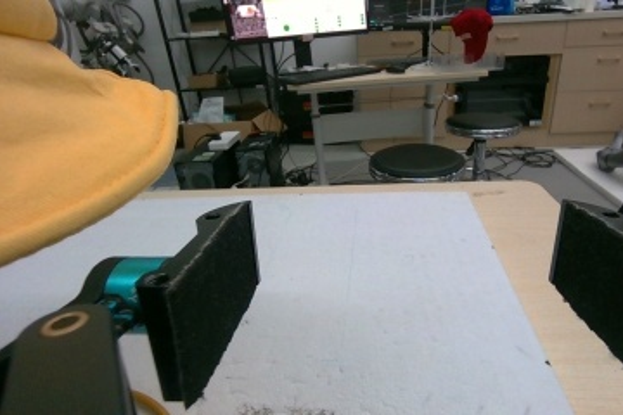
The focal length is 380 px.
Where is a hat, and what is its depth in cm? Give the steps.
Pixel: (471, 23)
Edges: (463, 38), (492, 27)
Apparent size = √((492 − 463)² + (38 − 27)²) = 31 px
Actual size ≈ 11.3 cm
Distance from the camera = focal length × actual size / apparent size = 380 × 11.3 / 31 = 138.5 cm
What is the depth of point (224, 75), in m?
3.038
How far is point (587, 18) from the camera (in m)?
2.301
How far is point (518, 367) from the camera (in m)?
0.219
